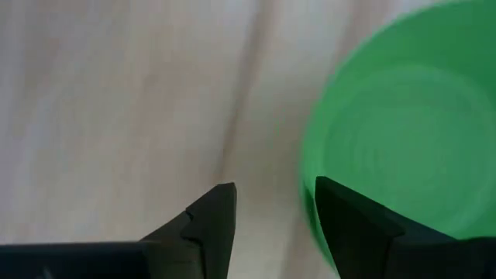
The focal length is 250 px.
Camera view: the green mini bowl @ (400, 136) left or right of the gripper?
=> Right.
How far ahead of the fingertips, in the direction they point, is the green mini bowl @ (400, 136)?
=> Roughly 0.025 m.
